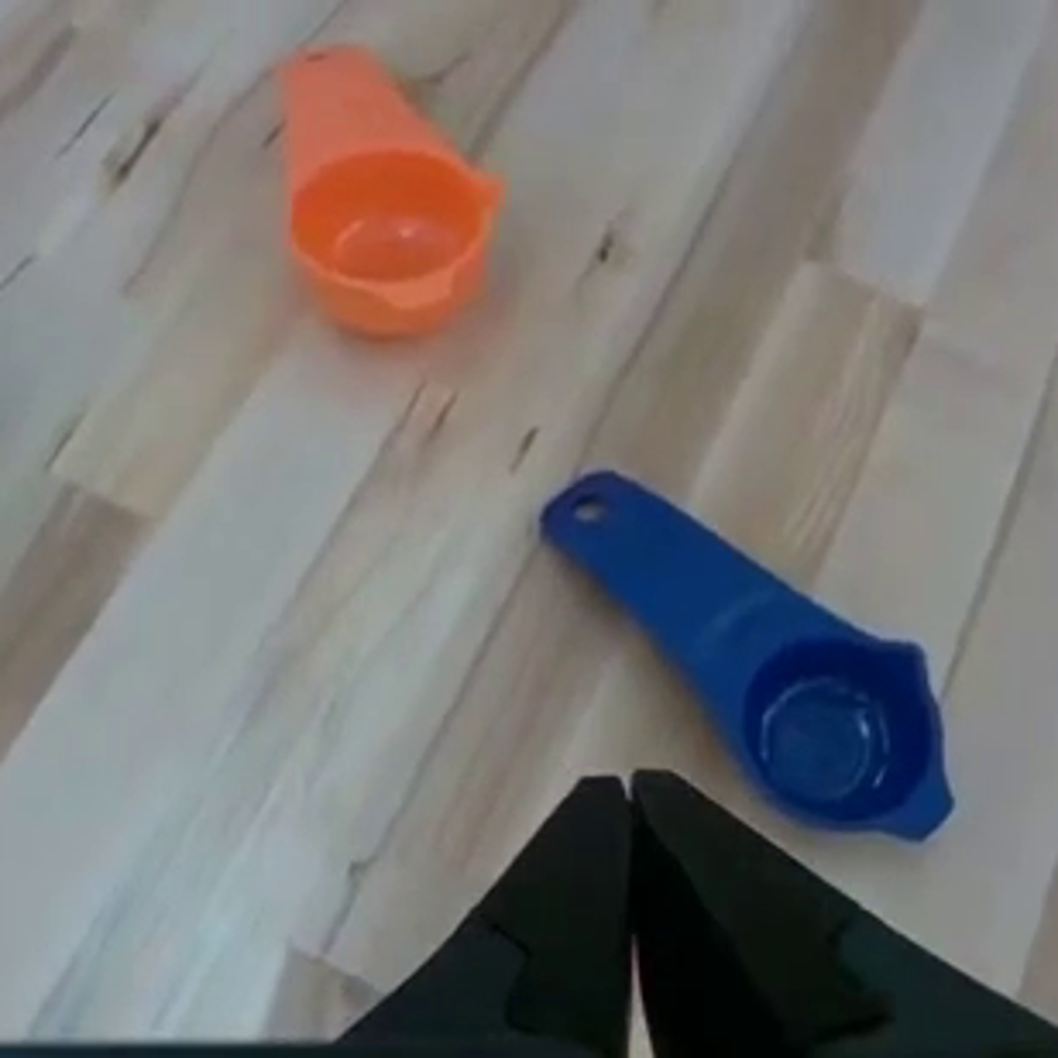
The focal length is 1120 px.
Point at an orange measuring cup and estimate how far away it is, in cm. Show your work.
Location: (393, 204)
Endpoints: (290, 195), (496, 183)
Span in the image = √((496 − 290)² + (195 − 183)²) = 206 px
Physical span ≈ 6.2 cm
Depth = focal length × physical span ÷ span in the image = 1120 × 6.2 ÷ 206 = 33.7 cm
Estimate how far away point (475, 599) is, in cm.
31.7
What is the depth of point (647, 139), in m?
0.38
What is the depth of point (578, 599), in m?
0.32
